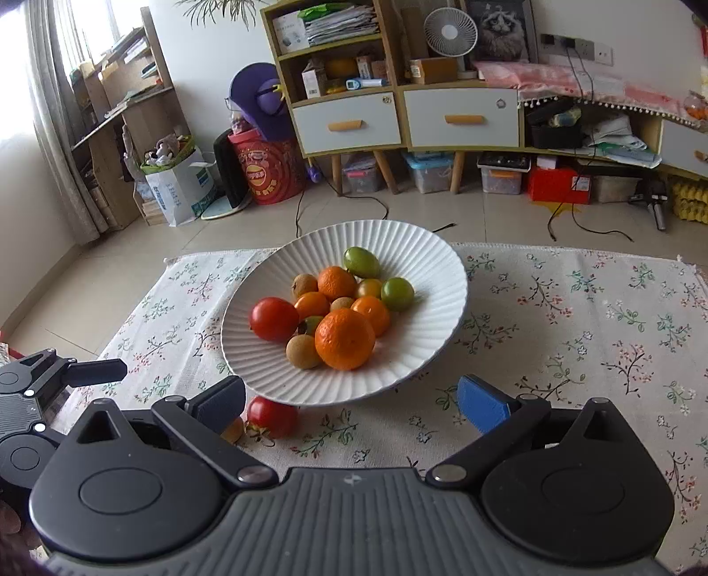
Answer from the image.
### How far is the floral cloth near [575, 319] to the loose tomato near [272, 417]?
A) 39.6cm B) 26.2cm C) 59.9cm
B) 26.2cm

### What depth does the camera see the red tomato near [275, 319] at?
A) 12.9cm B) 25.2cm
B) 25.2cm

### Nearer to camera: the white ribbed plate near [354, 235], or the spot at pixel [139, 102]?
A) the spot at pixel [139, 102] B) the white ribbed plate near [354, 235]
B) the white ribbed plate near [354, 235]

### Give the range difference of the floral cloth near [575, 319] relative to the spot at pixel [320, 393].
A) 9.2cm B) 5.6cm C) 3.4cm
C) 3.4cm

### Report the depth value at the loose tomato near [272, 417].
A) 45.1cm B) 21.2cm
B) 21.2cm

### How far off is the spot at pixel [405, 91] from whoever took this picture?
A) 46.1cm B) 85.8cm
B) 85.8cm

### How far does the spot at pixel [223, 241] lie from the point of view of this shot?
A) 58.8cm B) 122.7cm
B) 122.7cm

